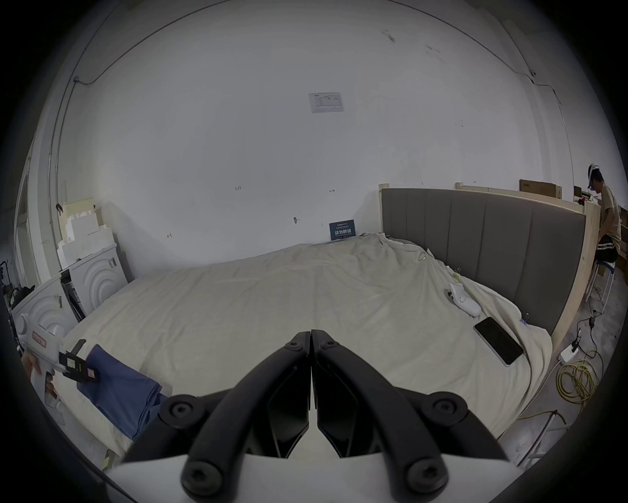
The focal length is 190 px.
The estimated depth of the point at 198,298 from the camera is 691 millimetres.
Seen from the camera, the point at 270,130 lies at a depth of 1024 millimetres.
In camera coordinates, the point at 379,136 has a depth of 1105 millimetres.
